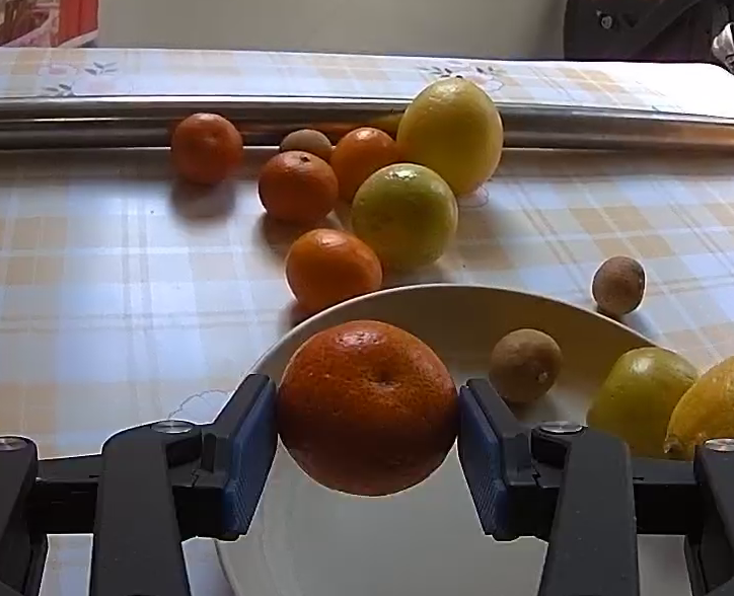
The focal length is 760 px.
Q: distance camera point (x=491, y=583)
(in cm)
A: 22.4 centimeters
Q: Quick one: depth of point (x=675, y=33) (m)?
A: 1.200 meters
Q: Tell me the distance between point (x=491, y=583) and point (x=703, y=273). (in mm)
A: 240 millimeters
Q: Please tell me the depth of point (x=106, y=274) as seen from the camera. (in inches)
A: 12.1 inches
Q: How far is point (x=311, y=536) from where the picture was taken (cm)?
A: 22.7 centimeters
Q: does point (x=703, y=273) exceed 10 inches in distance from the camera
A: yes
